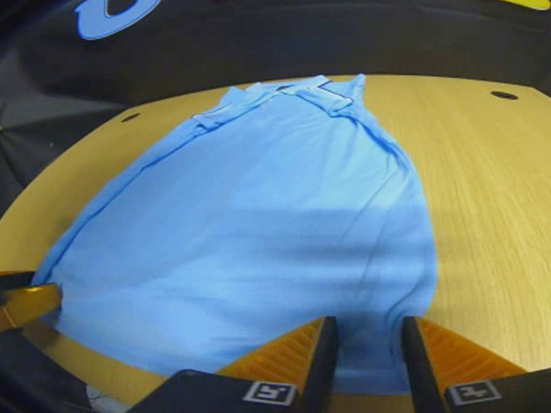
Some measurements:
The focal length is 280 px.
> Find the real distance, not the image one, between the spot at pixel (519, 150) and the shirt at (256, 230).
31.7 cm
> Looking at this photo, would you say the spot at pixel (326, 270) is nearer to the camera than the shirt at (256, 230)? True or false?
True
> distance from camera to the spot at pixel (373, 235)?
18.7 cm
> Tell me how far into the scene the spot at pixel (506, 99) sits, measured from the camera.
35.3 cm
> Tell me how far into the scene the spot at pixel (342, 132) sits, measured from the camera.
31.3 cm
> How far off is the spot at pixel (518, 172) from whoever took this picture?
19.7 cm
